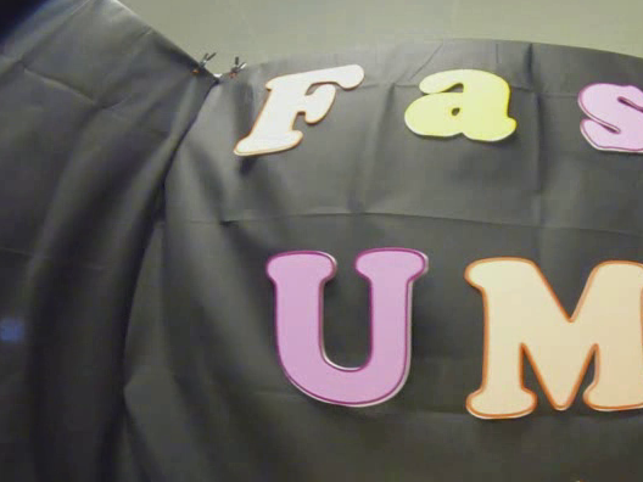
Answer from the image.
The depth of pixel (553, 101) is sixty-five centimetres.
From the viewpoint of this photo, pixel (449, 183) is sixty-seven centimetres away.
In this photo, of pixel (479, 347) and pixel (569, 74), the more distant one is pixel (569, 74).
